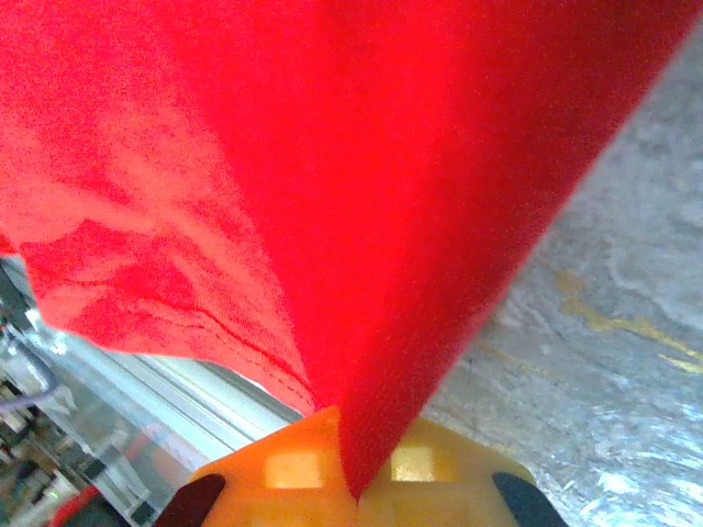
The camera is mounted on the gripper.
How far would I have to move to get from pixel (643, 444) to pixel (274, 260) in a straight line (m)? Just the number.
0.077

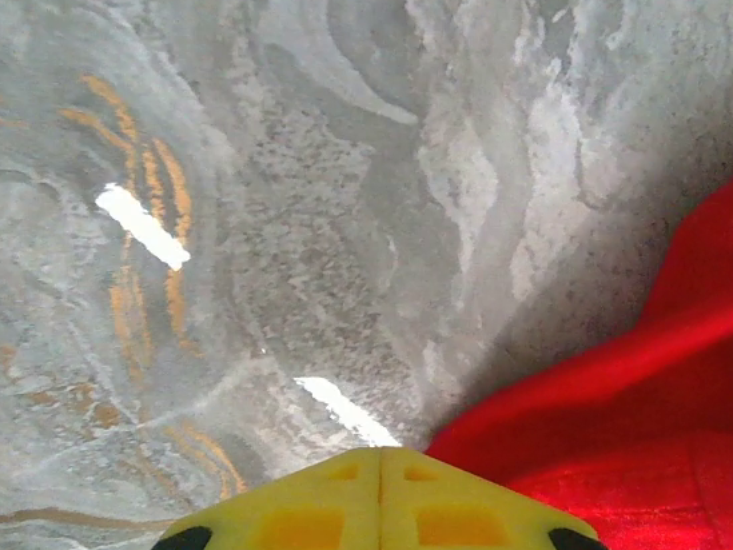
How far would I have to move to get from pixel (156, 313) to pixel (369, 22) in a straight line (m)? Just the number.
0.064

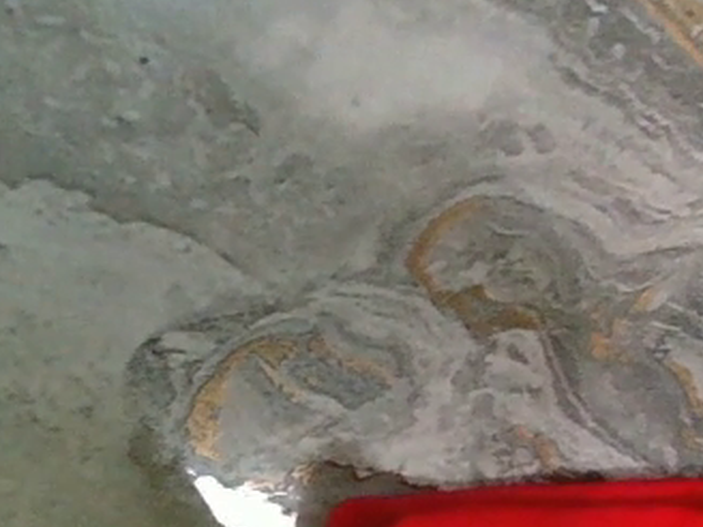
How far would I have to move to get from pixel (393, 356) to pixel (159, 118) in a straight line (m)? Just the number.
0.032

